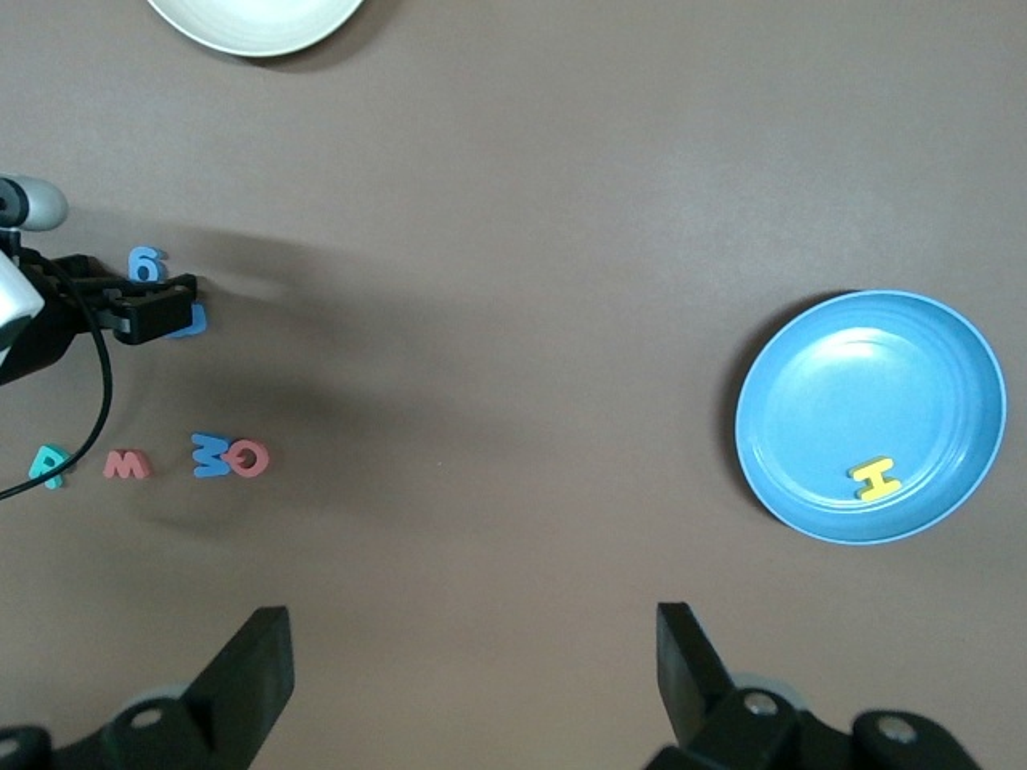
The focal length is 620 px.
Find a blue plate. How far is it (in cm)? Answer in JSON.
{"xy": [872, 416], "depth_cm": 48.1}
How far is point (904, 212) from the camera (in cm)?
45.7
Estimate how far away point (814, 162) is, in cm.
45.4
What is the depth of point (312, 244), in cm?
48.7
